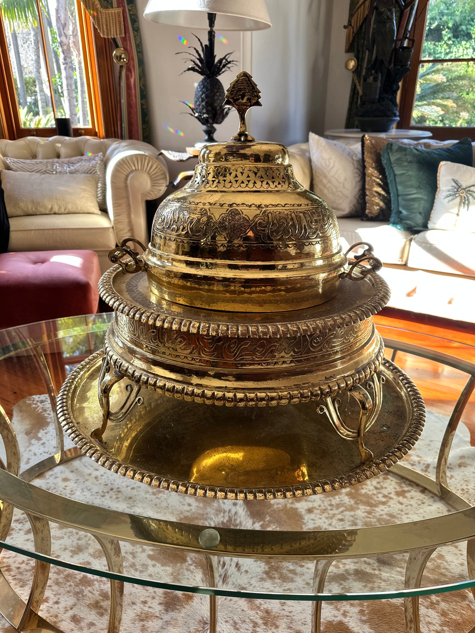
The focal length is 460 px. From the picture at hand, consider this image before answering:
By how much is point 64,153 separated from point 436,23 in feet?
7.31

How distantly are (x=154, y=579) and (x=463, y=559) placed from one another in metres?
0.36

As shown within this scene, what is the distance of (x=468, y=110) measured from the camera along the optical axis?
107 inches

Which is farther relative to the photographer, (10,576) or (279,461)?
(10,576)

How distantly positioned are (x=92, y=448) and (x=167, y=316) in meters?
0.18

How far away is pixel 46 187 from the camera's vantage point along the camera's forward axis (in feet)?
7.11

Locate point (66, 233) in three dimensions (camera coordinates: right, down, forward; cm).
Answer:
(-74, -36, 201)

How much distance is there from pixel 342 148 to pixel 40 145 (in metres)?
1.62

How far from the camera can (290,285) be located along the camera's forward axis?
504mm

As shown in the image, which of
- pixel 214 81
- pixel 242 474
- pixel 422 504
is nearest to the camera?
pixel 242 474

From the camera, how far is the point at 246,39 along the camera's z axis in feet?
7.58

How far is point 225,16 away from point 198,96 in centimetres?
35

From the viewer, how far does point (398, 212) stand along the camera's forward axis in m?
1.93

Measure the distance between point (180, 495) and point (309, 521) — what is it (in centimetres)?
22

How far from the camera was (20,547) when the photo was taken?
17.6 inches

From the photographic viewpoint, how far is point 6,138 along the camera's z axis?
2.82 meters

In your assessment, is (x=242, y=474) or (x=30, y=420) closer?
(x=242, y=474)

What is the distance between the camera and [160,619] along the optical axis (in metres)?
0.76

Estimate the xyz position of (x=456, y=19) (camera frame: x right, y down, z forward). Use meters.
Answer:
(1.23, -1.67, 2.59)

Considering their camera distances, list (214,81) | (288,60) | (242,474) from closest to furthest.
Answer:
(242,474), (214,81), (288,60)

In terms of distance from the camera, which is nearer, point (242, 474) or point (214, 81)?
point (242, 474)

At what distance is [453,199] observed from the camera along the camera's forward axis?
5.94ft

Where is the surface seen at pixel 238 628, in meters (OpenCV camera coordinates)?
(0.00, 0.50, 0.74)
